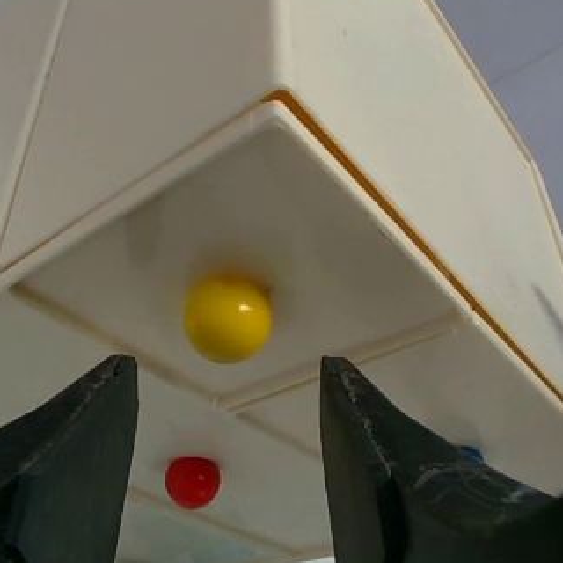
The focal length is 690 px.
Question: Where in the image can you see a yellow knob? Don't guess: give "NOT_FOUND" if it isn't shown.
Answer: (227, 317)

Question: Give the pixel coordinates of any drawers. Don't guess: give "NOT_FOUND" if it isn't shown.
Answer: (229, 243)

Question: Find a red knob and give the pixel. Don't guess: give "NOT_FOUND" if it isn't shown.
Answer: (192, 479)

